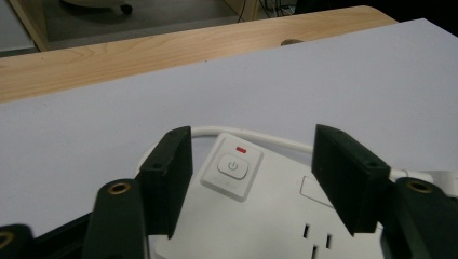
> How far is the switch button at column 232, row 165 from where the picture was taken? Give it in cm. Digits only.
14.3
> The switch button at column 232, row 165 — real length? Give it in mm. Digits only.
18
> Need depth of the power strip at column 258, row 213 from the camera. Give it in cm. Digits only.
12.9
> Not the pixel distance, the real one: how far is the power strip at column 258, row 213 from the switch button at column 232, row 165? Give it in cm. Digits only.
3.1
